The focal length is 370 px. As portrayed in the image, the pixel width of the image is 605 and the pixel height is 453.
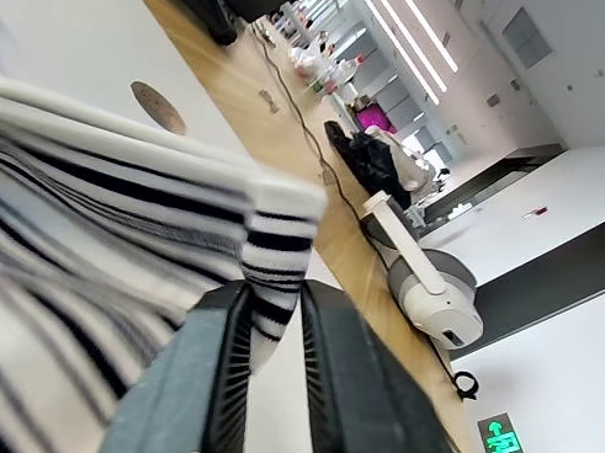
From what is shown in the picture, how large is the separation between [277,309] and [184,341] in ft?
0.105

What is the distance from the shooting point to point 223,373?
6.0 cm

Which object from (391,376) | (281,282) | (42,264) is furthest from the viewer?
(42,264)

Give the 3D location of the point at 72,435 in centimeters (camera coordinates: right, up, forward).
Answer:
(-7.2, -6.5, 10.7)

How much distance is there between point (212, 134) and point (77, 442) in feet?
0.949

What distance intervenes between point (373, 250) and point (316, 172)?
166mm

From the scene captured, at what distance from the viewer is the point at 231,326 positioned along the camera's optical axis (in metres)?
0.071

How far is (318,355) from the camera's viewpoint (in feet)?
0.211

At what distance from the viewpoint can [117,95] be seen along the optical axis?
0.851ft

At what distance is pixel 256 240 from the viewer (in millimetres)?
90

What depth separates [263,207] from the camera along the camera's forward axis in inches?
3.51

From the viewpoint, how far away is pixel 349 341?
67 mm

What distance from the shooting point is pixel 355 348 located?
0.065 metres

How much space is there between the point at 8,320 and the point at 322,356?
4.39 inches

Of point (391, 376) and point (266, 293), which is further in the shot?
point (266, 293)

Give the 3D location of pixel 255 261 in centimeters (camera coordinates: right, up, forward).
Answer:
(-1.2, -0.9, 9.0)

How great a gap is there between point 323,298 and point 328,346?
1.6 centimetres

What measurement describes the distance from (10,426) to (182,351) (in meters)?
0.078

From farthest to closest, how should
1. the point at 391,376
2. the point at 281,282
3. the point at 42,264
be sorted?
the point at 42,264 → the point at 281,282 → the point at 391,376

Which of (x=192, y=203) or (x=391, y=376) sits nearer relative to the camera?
(x=391, y=376)

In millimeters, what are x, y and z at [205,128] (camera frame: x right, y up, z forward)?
(-89, 88, 348)

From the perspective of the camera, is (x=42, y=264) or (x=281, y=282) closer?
(x=281, y=282)

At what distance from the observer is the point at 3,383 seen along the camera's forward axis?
0.336ft
